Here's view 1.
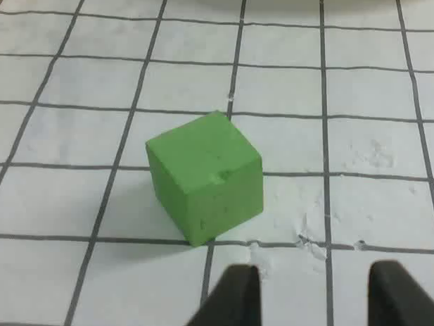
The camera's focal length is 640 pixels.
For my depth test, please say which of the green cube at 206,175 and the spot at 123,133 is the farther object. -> The spot at 123,133, by depth.
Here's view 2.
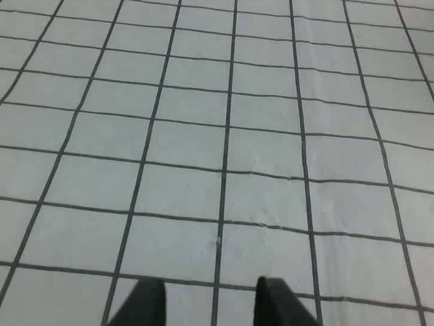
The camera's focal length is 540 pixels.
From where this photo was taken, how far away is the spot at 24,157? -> Depth: 29.7 cm.
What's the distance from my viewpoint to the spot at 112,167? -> That's 29.9 cm.
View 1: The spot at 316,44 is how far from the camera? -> It's about 36.2 cm away.
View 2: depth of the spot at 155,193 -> Approximately 28.7 cm.
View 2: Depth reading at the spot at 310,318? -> I'd say 9.5 cm.
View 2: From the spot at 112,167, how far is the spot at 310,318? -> Looks like 21.8 cm.
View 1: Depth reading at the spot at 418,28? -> 36.9 cm.
